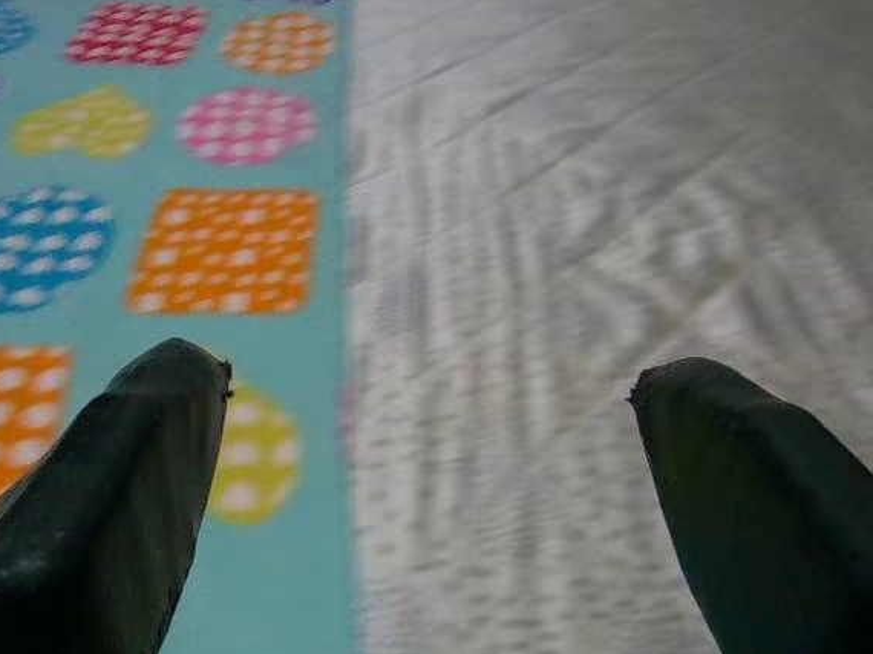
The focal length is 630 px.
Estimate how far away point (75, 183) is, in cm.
54.0
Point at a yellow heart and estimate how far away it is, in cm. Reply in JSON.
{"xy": [101, 123], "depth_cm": 59.4}
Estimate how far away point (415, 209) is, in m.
0.543
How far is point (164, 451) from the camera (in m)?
0.074
